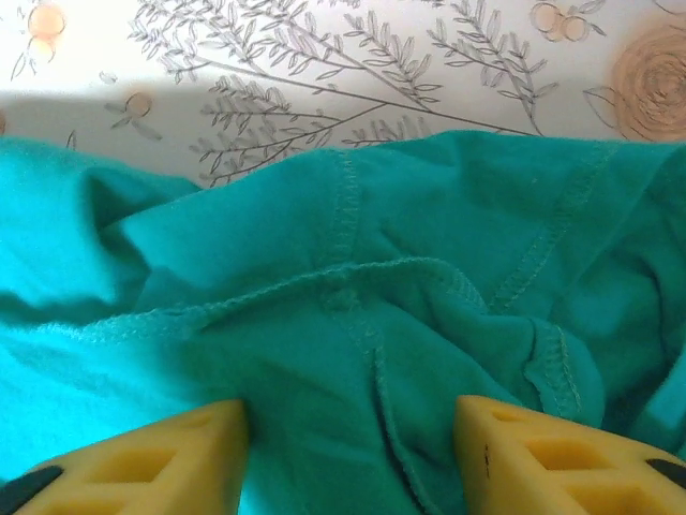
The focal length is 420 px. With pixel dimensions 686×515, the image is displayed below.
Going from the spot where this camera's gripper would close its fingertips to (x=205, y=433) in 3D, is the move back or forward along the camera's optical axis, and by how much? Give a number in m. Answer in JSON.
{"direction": "back", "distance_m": 0.019}

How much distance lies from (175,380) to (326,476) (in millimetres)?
41

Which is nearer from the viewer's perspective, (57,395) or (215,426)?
(215,426)

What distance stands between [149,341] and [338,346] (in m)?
0.04

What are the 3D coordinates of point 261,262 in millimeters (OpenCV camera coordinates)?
(-21, 1, 102)

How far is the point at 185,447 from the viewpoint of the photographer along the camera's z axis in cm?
7.0

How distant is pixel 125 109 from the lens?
14.4 cm

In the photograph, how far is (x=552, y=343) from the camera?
109mm

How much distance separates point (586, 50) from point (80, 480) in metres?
0.17

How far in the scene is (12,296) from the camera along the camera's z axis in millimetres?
108

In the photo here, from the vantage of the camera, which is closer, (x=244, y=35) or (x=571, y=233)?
(x=571, y=233)

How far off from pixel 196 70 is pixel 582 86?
0.13m

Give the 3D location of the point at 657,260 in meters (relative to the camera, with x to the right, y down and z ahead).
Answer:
(0.091, 0.001, 0.121)

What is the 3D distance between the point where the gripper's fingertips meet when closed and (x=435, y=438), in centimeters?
2.1

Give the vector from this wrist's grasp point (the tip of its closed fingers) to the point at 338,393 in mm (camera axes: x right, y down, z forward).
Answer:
(-3, -5, 0)

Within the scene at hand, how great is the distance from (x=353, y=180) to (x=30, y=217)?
0.08 meters

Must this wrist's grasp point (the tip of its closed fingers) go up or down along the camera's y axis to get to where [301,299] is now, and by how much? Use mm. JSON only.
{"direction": "up", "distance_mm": 25}

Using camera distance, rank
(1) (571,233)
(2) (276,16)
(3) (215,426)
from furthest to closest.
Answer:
(2) (276,16), (1) (571,233), (3) (215,426)

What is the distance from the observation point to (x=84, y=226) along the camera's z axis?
0.344ft

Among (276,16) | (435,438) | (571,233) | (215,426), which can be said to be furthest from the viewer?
(276,16)

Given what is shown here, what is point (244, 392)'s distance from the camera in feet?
0.31

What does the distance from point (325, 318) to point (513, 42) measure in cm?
11.2

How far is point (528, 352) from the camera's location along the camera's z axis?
0.11 meters

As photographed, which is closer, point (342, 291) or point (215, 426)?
point (215, 426)

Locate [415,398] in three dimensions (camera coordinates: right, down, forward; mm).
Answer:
(16, 33, 98)

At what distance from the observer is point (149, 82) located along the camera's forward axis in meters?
0.14

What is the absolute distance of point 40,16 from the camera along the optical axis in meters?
0.14
